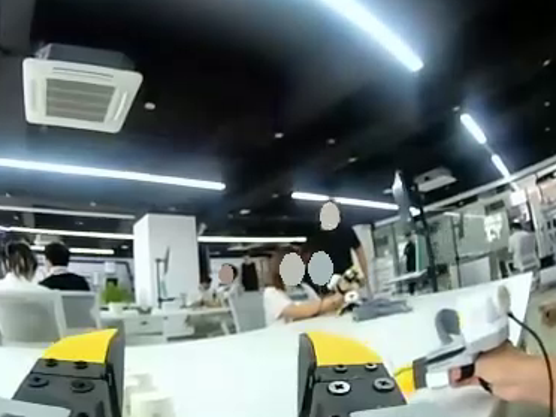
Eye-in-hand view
> Between the spot at pixel (328,50) and the spot at pixel (133,157), which is further from where the shot was taken?
1) the spot at pixel (133,157)
2) the spot at pixel (328,50)
1
> Report the depth value at the spot at pixel (365,5).
1) 2 feet
2) 3 feet
3) 4 feet
4) 6 feet
4
> how far the spot at pixel (93,48) from the spot at pixel (109,18)
Give it in feet. A rough figure will do.
1 foot
> Check whether the distance from the camera to the spot at pixel (93,48) exceeds 10 feet.
1) Yes
2) No
2
